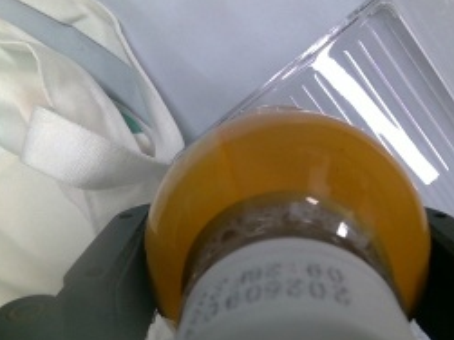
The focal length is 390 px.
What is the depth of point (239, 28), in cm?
24.7
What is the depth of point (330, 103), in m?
0.254
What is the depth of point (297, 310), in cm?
5.3
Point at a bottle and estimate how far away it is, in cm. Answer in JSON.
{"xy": [288, 228], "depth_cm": 7.1}
